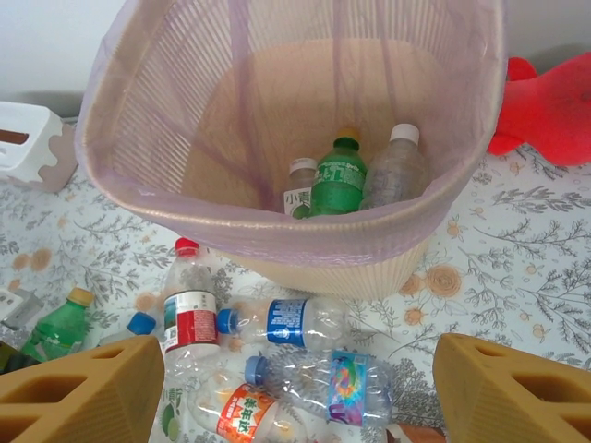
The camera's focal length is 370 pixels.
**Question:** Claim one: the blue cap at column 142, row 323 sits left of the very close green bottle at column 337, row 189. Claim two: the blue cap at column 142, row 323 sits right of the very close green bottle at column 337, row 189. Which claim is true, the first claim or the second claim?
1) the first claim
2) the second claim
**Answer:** 1

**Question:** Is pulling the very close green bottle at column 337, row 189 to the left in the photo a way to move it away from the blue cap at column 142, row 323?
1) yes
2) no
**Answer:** 2

